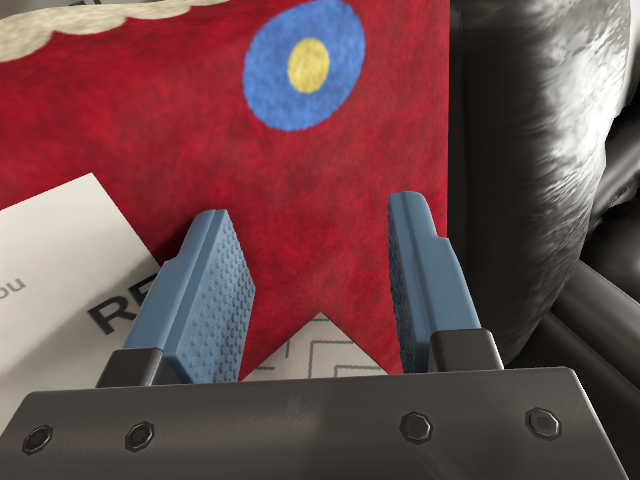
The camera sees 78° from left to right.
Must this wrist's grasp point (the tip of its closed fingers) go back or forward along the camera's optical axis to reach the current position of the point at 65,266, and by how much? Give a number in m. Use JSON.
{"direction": "back", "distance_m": 0.026}

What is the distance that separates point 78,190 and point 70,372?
0.195 ft

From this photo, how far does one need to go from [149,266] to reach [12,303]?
0.034m

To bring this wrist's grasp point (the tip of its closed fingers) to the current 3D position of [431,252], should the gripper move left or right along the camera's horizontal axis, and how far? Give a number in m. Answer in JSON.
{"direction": "right", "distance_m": 0.028}

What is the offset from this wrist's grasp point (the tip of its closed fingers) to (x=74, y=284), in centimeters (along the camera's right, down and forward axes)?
(-6.6, 1.0, -2.2)

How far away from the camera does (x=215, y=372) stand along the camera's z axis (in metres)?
0.102

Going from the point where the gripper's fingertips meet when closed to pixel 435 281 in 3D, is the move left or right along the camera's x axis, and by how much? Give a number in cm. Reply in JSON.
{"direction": "right", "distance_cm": 2.7}

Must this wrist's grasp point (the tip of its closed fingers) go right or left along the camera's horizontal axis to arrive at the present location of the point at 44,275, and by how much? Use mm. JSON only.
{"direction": "left", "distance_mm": 70}

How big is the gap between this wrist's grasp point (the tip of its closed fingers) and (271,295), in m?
0.041

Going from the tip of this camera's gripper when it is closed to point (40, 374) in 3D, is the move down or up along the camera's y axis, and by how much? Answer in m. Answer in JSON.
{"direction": "down", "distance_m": 0.037}

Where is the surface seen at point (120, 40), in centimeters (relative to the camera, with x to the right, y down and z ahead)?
(-5.4, -5.4, 10.6)

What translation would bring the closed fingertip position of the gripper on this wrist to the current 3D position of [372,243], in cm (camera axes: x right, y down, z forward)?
(2.7, 0.0, 5.8)

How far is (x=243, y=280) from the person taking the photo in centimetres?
13.1

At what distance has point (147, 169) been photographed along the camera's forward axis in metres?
0.107

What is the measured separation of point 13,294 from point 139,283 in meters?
0.031

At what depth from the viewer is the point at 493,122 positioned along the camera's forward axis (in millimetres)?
330

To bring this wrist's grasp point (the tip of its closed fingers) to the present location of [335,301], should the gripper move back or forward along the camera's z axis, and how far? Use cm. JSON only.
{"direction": "forward", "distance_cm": 6.1}

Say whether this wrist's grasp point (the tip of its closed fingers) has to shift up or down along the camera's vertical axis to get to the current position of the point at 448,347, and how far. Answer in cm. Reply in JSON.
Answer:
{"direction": "down", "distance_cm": 1.8}

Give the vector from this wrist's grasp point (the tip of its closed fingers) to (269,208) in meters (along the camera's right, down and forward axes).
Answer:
(-0.016, -0.013, 0.009)

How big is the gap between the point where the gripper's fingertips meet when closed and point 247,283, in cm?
2.6
